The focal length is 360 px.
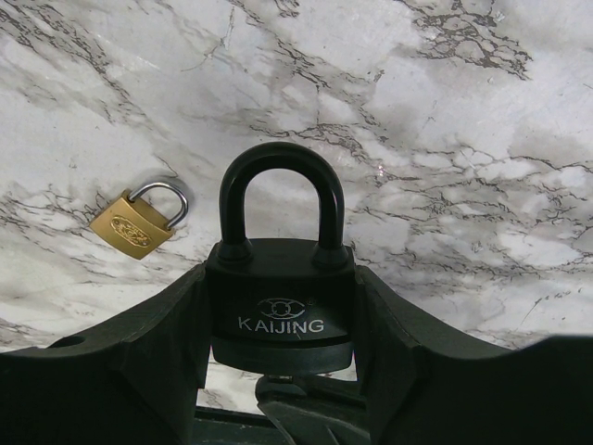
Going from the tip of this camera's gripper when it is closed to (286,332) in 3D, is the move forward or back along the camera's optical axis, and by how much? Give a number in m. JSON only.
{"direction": "back", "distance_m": 0.020}

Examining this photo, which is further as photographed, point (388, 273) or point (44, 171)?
point (388, 273)

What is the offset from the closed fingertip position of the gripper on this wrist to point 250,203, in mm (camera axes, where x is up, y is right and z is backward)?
(33, -23, -70)

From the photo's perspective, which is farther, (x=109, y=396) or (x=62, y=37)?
(x=62, y=37)

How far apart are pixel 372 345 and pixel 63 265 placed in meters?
0.222

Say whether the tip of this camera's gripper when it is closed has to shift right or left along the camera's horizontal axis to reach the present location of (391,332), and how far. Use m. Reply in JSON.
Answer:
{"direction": "right", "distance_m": 0.027}

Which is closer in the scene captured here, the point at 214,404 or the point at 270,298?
the point at 270,298

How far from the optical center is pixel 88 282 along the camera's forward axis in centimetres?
24.8

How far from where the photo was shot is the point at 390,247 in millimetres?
251

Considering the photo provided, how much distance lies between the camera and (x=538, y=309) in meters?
0.309

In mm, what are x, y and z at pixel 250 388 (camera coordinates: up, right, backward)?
(-157, -48, -350)

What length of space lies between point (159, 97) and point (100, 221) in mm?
80

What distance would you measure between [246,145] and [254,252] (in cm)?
8.2

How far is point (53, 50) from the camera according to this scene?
0.527ft

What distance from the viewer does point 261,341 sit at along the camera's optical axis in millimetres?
132

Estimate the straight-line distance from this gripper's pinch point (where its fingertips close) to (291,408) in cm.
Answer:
7.7

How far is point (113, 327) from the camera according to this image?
8.2cm

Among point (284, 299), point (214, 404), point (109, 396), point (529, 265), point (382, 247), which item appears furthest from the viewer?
point (214, 404)

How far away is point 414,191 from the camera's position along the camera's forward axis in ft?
0.734

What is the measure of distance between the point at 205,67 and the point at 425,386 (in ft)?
0.537

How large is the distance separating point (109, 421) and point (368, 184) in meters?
0.181

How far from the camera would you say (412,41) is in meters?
0.171

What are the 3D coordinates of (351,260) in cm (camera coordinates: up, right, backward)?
(-1.2, 1.9, -13.2)

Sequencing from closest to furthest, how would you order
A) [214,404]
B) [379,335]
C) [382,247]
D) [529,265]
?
[379,335], [382,247], [529,265], [214,404]

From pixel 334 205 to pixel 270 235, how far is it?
0.396 feet

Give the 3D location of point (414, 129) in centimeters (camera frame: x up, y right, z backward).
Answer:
(5.3, 6.3, -19.8)

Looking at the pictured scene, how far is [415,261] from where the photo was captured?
26.1 centimetres
